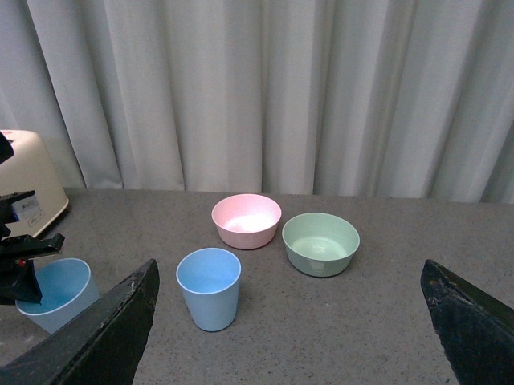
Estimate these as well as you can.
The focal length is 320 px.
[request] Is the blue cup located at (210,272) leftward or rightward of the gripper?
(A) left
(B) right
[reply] (A)
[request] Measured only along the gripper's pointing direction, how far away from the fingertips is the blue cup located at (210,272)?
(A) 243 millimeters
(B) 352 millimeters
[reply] (A)
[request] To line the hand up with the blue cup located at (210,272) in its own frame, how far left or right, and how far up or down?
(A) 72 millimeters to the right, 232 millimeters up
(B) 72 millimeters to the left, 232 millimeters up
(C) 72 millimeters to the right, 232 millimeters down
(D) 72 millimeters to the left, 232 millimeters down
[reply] (D)
